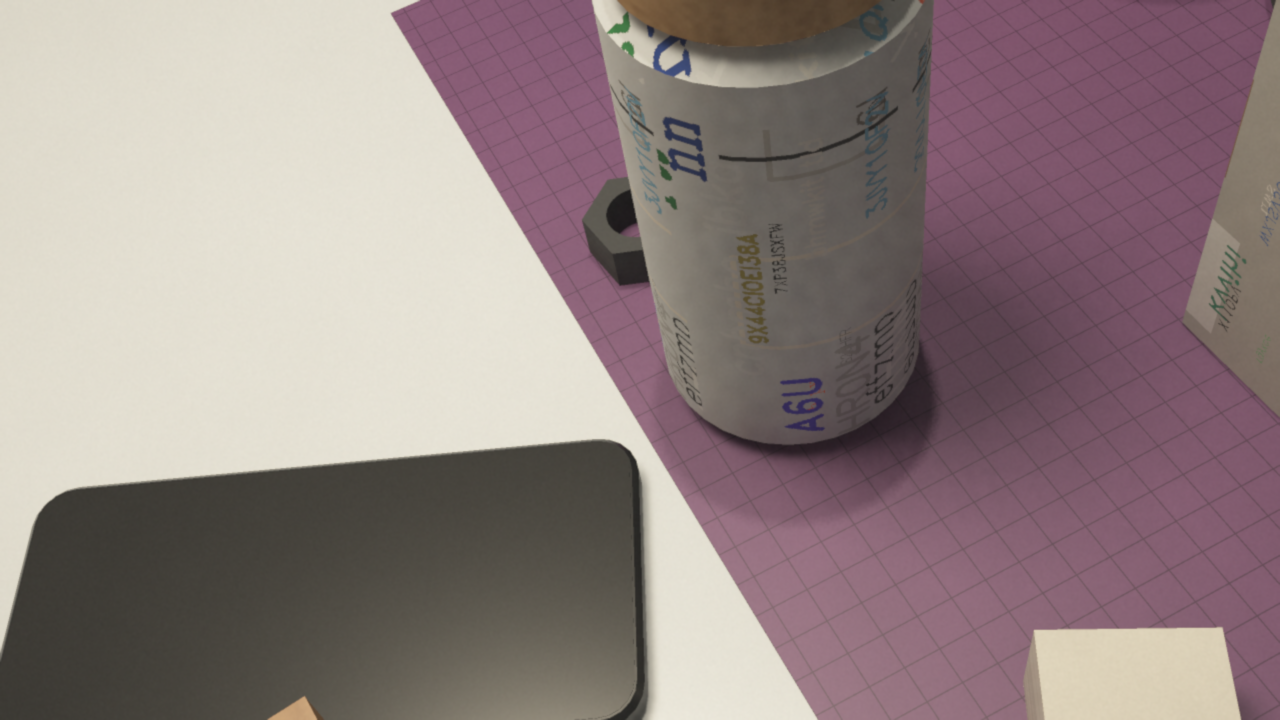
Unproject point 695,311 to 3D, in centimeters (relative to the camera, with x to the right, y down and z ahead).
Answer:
(1.2, -1.0, 30.3)

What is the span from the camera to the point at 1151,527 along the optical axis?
0.316m

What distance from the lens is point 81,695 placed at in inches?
12.55

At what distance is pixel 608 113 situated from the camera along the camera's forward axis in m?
0.412

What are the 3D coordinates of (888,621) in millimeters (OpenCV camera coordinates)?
(54, 57, 311)

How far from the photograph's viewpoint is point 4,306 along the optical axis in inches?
15.80

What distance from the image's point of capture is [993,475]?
1.077ft

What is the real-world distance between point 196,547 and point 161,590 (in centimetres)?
1.3

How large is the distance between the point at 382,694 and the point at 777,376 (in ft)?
0.360

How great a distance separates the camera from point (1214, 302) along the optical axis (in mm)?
328

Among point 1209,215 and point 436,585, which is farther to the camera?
point 1209,215

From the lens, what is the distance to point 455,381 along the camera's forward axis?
365 mm

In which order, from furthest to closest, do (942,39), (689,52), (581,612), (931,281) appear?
(942,39) → (931,281) → (581,612) → (689,52)

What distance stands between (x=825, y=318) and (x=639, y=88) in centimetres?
6.8

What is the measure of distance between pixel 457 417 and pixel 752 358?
0.088 meters

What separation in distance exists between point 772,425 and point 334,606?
107 mm

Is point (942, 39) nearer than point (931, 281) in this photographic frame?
No

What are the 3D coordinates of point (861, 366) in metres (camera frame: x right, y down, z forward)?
(0.049, 0.001, 0.314)

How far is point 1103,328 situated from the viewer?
34.7 cm

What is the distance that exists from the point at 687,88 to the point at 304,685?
0.158 m

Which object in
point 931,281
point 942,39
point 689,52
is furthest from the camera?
point 942,39

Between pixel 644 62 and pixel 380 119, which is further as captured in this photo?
pixel 380 119

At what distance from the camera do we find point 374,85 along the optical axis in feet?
1.423
